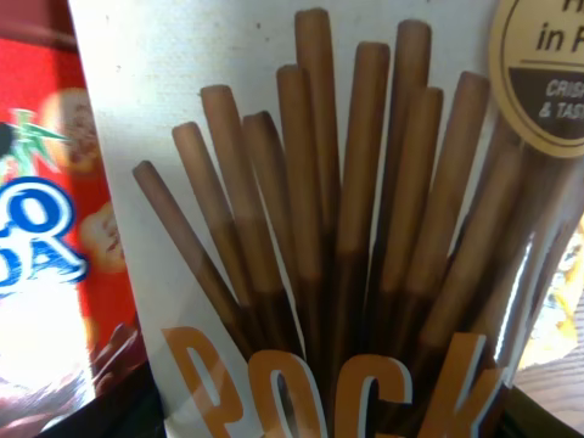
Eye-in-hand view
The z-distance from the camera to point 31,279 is 3.8 inches.
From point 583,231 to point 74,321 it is 9.3 inches.
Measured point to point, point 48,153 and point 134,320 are 1.9 inches apart.
